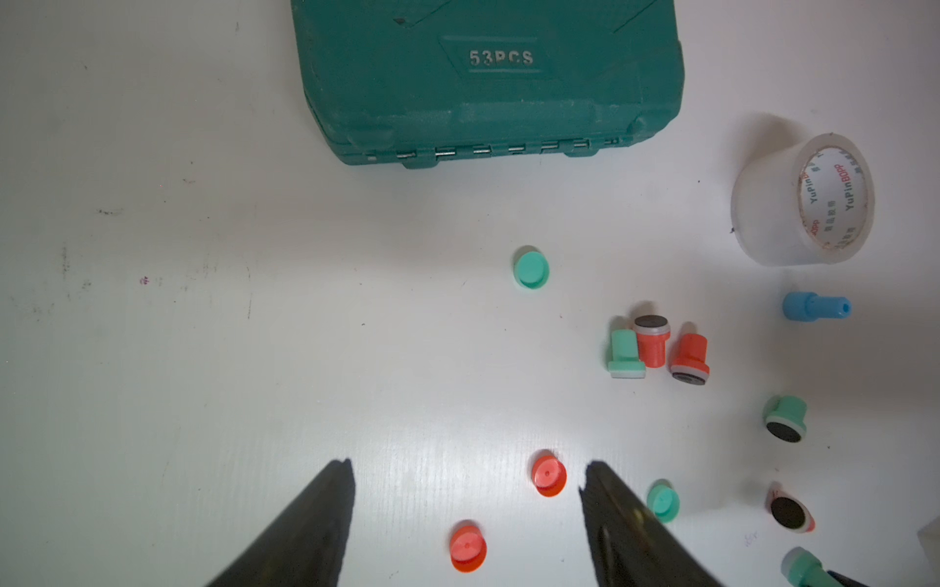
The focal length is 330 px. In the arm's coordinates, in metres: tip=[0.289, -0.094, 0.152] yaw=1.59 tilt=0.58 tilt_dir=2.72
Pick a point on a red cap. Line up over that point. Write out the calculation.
Red cap: pixel (468, 545)
Going straight down, the gripper lands at: (414, 380)
Error right in the image ≈ 0.039 m
Error up in the image ≈ -0.113 m
Image right, in the arm's axes = (cos(yaw), sin(yaw)) = (cos(1.59), sin(1.59)) = (-0.019, 1.000)
Image up, in the arm's axes = (-sin(yaw), cos(yaw)) = (-1.000, -0.019)
Move = error right · image right + error up · image up = 0.039 · (-0.019, 1.000) + (-0.113) · (-1.000, -0.019) = (0.112, 0.041) m
Target = tip + move = (0.289, -0.094) + (0.112, 0.041) = (0.401, -0.053) m
Distance to move = √(0.112² + 0.041²) = 0.119 m
Lined up already (within 0.02 m)? 0.119 ≥ 0.02, so no
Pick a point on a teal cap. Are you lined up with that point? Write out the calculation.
Teal cap: pixel (530, 270)
Going straight down, the gripper lands at: (414, 380)
Error right in the image ≈ 0.086 m
Error up in the image ≈ 0.074 m
Image right, in the arm's axes = (cos(yaw), sin(yaw)) = (cos(1.59), sin(1.59)) = (-0.019, 1.000)
Image up, in the arm's axes = (-sin(yaw), cos(yaw)) = (-1.000, -0.019)
Move = error right · image right + error up · image up = 0.086 · (-0.019, 1.000) + 0.074 · (-1.000, -0.019) = (-0.076, 0.085) m
Target = tip + move = (0.289, -0.094) + (-0.076, 0.085) = (0.213, -0.009) m
Distance to move = √((-0.076)² + 0.085²) = 0.114 m
Lined up (within 0.02 m)? 0.114 ≥ 0.02, so no
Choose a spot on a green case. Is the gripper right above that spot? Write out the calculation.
Green case: pixel (435, 80)
Going straight down, the gripper lands at: (414, 380)
Error right in the image ≈ 0.004 m
Error up in the image ≈ 0.166 m
Image right, in the arm's axes = (cos(yaw), sin(yaw)) = (cos(1.59), sin(1.59)) = (-0.019, 1.000)
Image up, in the arm's axes = (-sin(yaw), cos(yaw)) = (-1.000, -0.019)
Move = error right · image right + error up · image up = 0.004 · (-0.019, 1.000) + 0.166 · (-1.000, -0.019) = (-0.166, 0.001) m
Target = tip + move = (0.289, -0.094) + (-0.166, 0.001) = (0.123, -0.093) m
Distance to move = √((-0.166)² + 0.001²) = 0.166 m
Lined up (within 0.02 m)? 0.166 ≥ 0.02, so no
